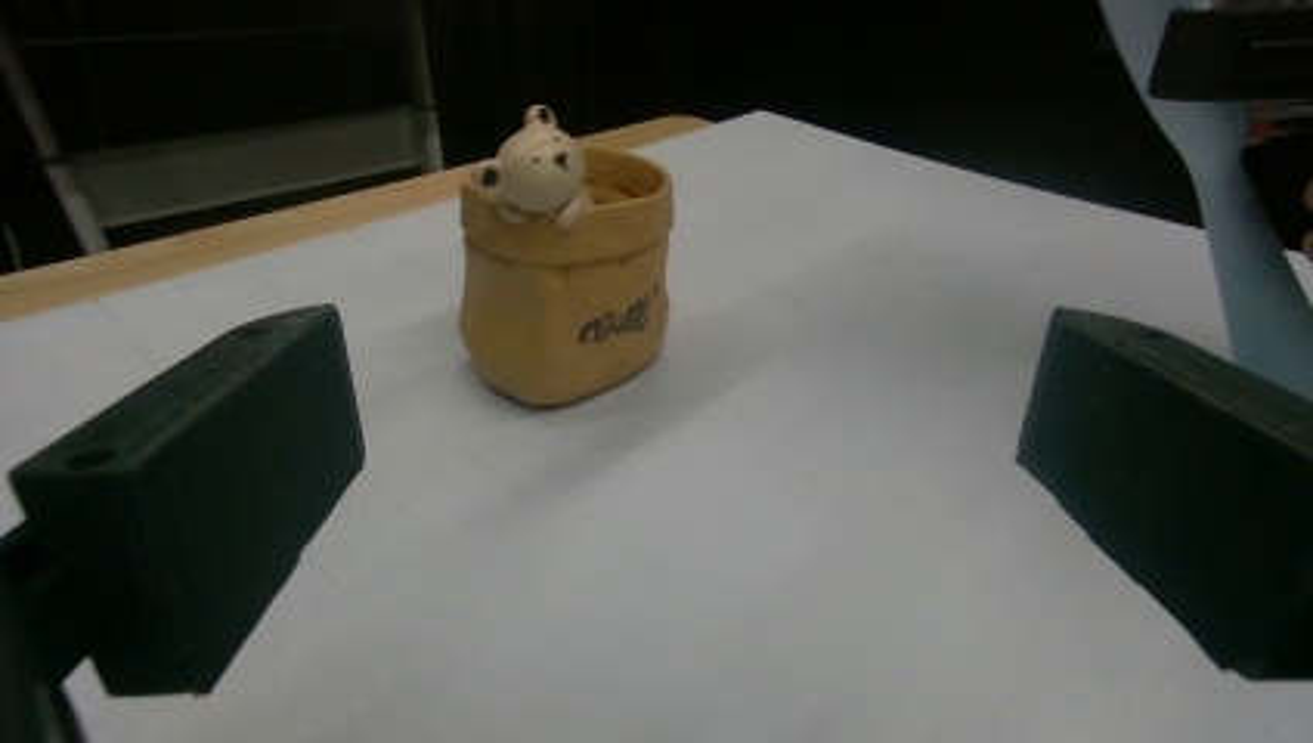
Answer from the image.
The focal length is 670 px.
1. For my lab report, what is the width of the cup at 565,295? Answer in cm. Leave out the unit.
7.4
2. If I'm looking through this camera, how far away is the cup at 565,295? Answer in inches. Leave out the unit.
9.1
